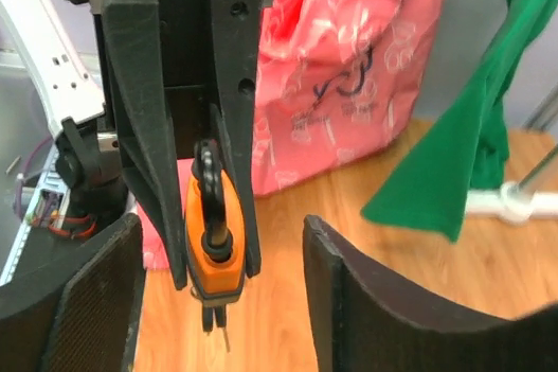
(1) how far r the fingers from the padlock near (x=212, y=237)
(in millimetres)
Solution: roughly 6 mm
